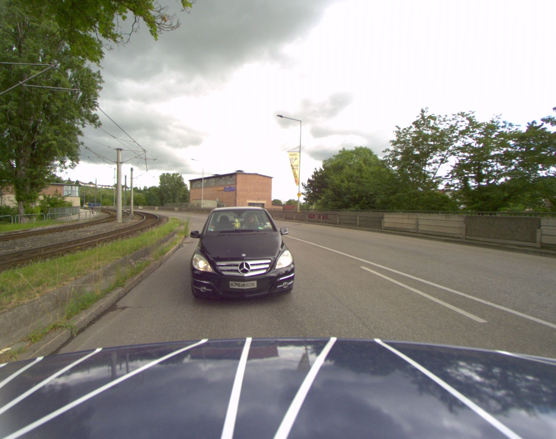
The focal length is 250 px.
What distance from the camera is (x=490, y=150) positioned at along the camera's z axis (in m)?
17.9

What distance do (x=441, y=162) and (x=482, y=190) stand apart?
10.0 ft

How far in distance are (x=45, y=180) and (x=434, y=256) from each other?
28117mm

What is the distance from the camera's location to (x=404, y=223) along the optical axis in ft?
42.6

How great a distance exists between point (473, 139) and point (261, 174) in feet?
146

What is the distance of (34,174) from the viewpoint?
18.5 metres

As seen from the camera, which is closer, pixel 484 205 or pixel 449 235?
pixel 449 235

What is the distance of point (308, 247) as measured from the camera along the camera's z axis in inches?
401

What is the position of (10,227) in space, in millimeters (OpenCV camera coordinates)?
(-17805, 513, 14580)

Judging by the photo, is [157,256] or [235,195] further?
[235,195]

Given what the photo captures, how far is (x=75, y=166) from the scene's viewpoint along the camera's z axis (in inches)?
929

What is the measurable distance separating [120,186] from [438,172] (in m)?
25.7

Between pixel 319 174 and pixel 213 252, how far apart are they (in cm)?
3255

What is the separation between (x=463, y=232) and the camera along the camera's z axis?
1028cm

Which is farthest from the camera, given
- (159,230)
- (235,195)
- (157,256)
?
(235,195)

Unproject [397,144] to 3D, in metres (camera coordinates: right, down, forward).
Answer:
(8.68, -5.62, 19.62)

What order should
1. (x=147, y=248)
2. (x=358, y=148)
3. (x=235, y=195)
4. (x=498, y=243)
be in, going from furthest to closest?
(x=235, y=195)
(x=358, y=148)
(x=498, y=243)
(x=147, y=248)

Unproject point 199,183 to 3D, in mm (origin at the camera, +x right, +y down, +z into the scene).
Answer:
(-22136, -9861, 66687)

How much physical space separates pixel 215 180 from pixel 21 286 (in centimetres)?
5906

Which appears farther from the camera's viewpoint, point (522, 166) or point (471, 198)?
point (471, 198)

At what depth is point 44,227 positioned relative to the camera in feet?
53.1

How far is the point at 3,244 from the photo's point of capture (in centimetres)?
934

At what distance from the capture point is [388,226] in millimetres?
13931
